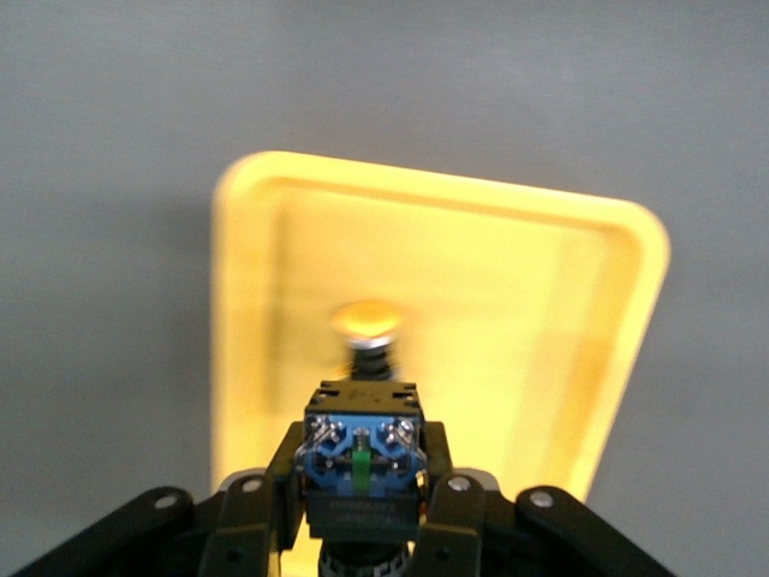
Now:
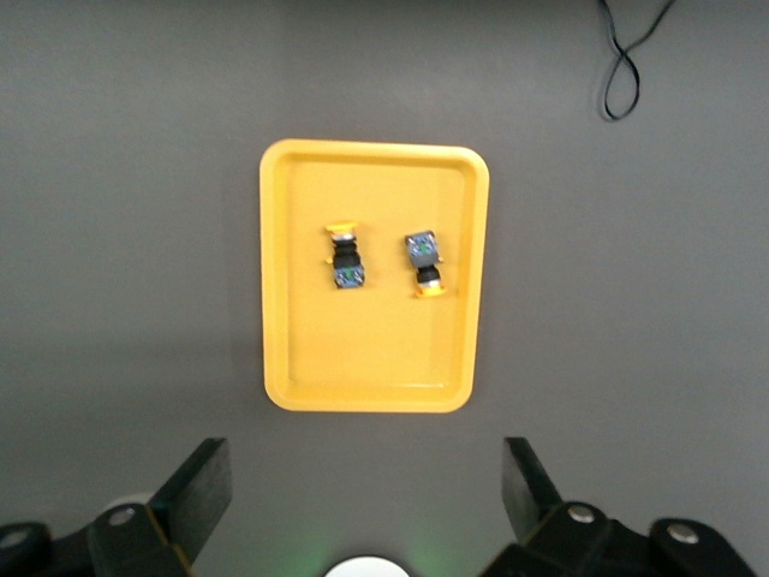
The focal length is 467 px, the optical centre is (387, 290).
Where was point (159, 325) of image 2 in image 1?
[60, 419]
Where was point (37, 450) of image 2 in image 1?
out of view
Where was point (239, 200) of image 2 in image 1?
[190, 241]
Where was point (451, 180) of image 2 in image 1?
[582, 249]
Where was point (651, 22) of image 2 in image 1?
out of view
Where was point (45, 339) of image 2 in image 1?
out of view
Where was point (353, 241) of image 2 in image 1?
[387, 347]
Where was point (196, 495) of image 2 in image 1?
on the gripper
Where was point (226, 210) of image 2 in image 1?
[167, 257]
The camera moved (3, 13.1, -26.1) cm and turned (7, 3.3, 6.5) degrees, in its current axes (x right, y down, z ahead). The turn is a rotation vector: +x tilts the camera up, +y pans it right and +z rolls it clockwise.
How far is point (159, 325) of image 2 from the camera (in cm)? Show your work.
Same point in image 1: (60, 419)
Lens distortion: small
Corrected for the turn = (60, 419) rotated by (-7, -3.3, -6.5) degrees = (23, 532)
Disparity in y = 532 − 325 = 207 px
Pixels from centre = 532 − 290 = 242 px
Depth = (focal length × move down − pixels from centre × move ahead) / disparity = (467 × 13.1 − 242 × (-26.1)) / 207 = (6117.7 − (-6316.2)) / 207 = 12433.9 / 207 = 60.1 cm
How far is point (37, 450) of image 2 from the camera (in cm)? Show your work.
Same point in image 1: out of view, so can't triangulate
Depth ≈ 62.6 cm
